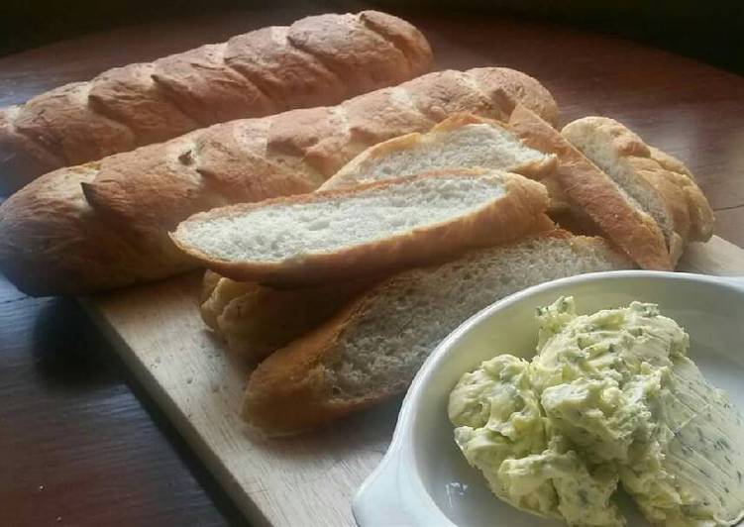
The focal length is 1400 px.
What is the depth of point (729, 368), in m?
0.446
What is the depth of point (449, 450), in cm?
41.1
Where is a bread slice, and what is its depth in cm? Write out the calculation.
Location: (403, 329)
Opposite edges: (243, 412), (602, 240)
Size in the image = sqrt((602 - 243)**2 + (412 - 240)**2) = 398 px
Physical size ~ 13.0 cm
Distance from the camera = focal length * physical size / size in the image = 1400 * 13.0 / 398 = 45.7 cm
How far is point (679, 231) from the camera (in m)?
0.515
